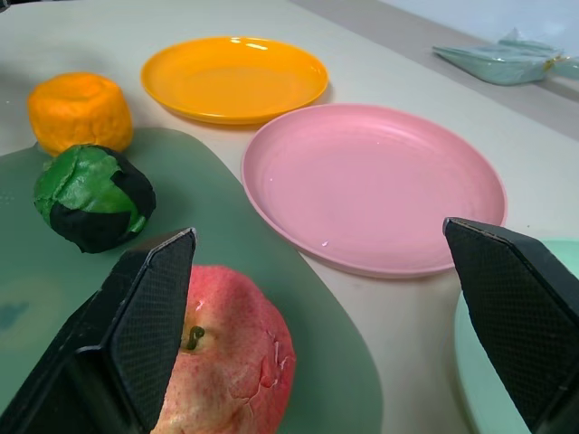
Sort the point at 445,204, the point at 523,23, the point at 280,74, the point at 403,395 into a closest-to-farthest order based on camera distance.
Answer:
the point at 403,395 → the point at 445,204 → the point at 280,74 → the point at 523,23

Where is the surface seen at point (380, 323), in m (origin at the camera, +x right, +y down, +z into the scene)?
(0.054, 0.060, 0.201)

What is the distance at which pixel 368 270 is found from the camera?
21.4 centimetres

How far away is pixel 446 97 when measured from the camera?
1.376 feet

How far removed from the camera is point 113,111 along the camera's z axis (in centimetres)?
26.3

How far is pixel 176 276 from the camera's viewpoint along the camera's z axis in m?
0.09

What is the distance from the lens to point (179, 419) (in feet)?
0.36

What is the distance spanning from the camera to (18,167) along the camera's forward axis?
278 millimetres

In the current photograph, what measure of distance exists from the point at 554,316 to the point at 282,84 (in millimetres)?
398

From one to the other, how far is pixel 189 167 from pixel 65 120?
0.09 m

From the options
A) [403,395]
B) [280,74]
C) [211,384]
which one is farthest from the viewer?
[280,74]

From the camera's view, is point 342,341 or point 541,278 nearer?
point 541,278

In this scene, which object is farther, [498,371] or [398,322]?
[398,322]

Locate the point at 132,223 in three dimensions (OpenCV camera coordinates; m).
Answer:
(-0.088, 0.004, 0.207)

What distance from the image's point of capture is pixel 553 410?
0.06 metres

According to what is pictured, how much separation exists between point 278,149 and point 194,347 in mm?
212

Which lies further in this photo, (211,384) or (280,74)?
(280,74)

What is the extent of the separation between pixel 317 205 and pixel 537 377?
20.2 cm

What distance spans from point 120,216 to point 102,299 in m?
0.15

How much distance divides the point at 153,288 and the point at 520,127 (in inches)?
16.67

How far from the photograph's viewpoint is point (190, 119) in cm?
34.8

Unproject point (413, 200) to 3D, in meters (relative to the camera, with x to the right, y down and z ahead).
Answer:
(0.099, -0.012, 0.274)

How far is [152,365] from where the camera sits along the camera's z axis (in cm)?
7.0
